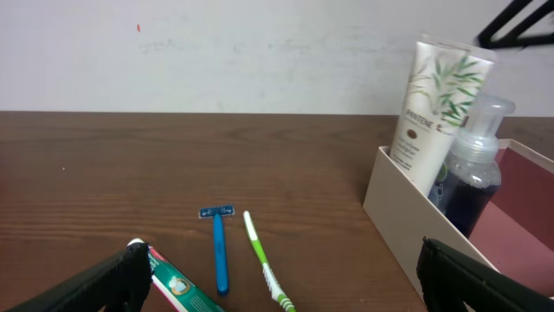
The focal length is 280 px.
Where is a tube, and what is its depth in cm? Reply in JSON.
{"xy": [453, 64], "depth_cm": 23.6}
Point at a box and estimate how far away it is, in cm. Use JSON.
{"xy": [511, 242], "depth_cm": 32.6}
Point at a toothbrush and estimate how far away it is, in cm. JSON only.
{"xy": [280, 297], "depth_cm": 24.7}
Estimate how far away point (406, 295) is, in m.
0.266
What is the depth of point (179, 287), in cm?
24.4
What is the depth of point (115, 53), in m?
0.527
